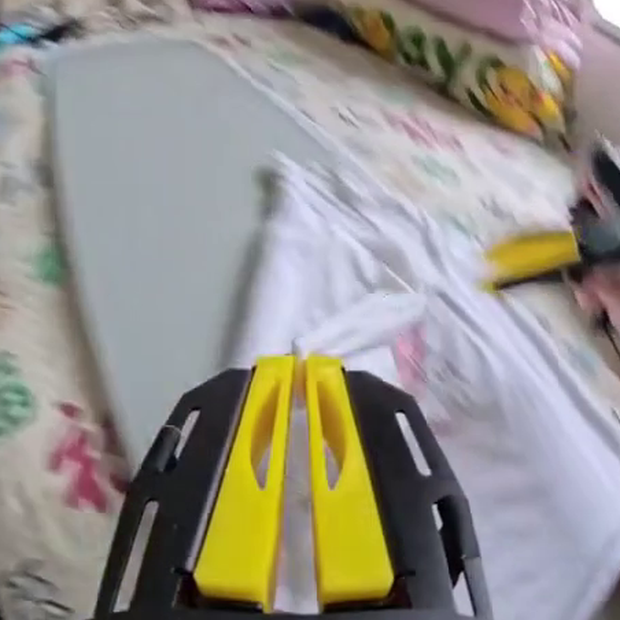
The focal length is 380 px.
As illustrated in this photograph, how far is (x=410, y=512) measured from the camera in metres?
0.068

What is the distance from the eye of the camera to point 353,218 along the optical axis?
0.563 m

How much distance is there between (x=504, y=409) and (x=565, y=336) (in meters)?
0.253

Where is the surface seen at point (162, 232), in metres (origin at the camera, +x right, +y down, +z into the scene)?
(-0.187, -0.101, 0.465)

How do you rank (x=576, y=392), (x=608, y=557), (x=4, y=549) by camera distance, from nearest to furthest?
1. (x=4, y=549)
2. (x=608, y=557)
3. (x=576, y=392)

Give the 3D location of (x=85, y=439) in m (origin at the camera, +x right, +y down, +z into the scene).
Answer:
(-0.204, 0.113, 0.298)

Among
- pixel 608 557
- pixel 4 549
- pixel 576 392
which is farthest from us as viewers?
pixel 576 392

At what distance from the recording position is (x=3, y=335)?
345 mm

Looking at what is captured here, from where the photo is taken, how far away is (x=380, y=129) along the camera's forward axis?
0.859m

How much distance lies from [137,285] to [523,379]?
488 mm

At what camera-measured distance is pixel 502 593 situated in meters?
0.270

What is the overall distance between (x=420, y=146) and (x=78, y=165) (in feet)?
2.366

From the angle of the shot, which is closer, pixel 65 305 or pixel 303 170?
pixel 65 305

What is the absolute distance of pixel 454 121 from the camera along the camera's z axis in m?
1.082

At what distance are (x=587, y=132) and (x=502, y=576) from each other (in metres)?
1.877

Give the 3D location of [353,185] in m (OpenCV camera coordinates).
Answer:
(0.071, -0.206, 0.619)

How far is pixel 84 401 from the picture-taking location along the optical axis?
322 mm

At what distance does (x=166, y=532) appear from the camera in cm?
6.3

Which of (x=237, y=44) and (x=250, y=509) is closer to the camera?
(x=250, y=509)

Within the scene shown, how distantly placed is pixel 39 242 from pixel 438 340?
53.3 cm

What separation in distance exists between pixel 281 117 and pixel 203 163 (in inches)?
10.51

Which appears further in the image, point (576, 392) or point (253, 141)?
point (253, 141)

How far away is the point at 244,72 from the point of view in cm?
94.7
